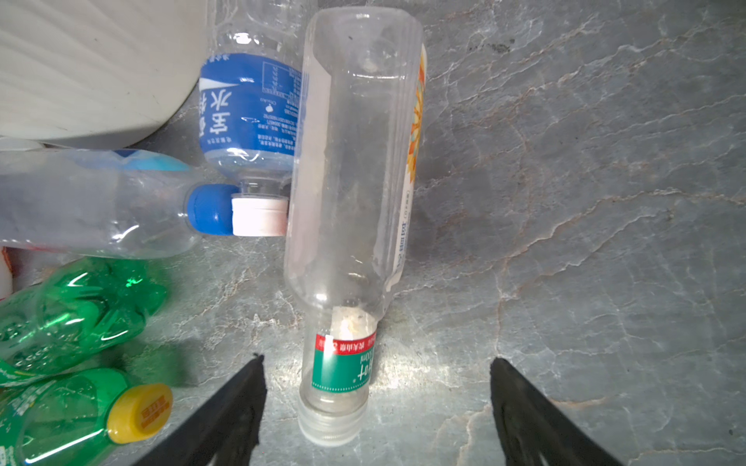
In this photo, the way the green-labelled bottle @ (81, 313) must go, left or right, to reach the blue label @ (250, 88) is right.
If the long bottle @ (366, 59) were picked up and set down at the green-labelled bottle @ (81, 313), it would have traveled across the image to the left.
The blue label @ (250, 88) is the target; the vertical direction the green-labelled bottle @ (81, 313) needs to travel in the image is up.
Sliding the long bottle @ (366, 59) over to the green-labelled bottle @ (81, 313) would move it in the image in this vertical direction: down.
